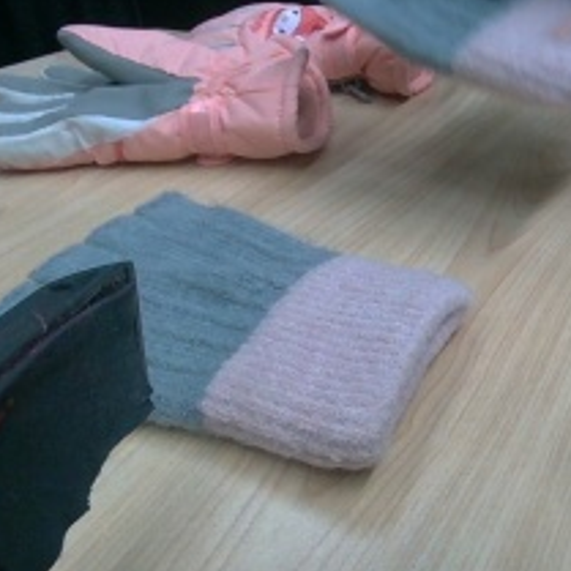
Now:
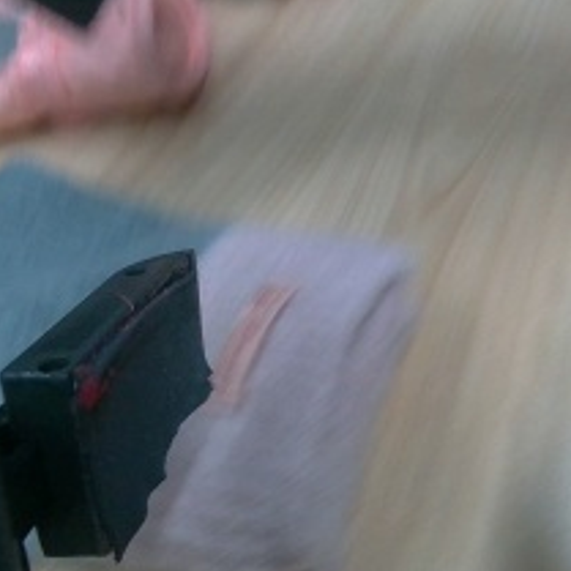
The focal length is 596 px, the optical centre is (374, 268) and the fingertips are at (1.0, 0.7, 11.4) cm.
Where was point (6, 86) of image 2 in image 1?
[175, 125]
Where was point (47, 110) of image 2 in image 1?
[200, 148]
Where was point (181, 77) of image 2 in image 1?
[306, 139]
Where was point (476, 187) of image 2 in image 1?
[533, 241]
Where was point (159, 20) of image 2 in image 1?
[298, 96]
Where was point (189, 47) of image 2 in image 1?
[316, 117]
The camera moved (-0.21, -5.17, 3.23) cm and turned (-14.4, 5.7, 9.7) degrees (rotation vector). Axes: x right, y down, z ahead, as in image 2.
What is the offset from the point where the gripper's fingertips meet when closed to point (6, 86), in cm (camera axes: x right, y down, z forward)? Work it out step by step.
In image 1: (175, 125)
Lens distortion: small
Without the rotation = (175, 125) rotated by (14.4, -5.7, -9.7) degrees = (45, -9)
Parallax in y = -9 − 86 = -95 px
Pixels from centre = -9 − 268 = -277 px
Depth = (focal length × move down − pixels from centre × move ahead) / parallax = (596 × (-5.17) − (-277) × 3.23) / (-95) = (-3081.32 − (-894.71)) / (-95) = -2186.61 / (-95) = 23.0 cm
Right of the camera ≈ -14.4 cm
Down from the camera ≈ -7.1 cm
Offset = (right, down, depth) − fingertips = (-14.4, -7.1, 23.0) − (1.0, 0.7, 11.4) = (-15.4, -7.8, 11.6) cm
Is that point where the fingertips would close? no
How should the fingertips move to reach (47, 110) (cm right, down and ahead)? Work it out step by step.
In image 1: (200, 148)
Lens distortion: small
Without the rotation = (200, 148) rotated by (14.4, -5.7, -9.7) degrees = (82, 14)
Parallax in y = 14 − 110 = -96 px
Pixels from centre = 14 − 268 = -254 px
Depth = (focal length × move down − pixels from centre × move ahead) / parallax = (596 × (-5.17) − (-254) × 3.23) / (-96) = (-3081.32 − (-820.42)) / (-96) = -2260.9 / (-96) = 23.6 cm
Right of the camera = (x − centre x) × depth / focal length = (47 − 374) × 23.6 / 596 = -12.9 cm
Down from the camera = (y − centre y) × depth / focal length = (110 − 268) × 23.6 / 596 = -6.3 cm
Offset = (right, down, depth) − fingertips = (-12.9, -6.3, 23.6) − (1.0, 0.7, 11.4) = (-13.9, -7.0, 12.2) cm
Is that point where the fingertips would close? no
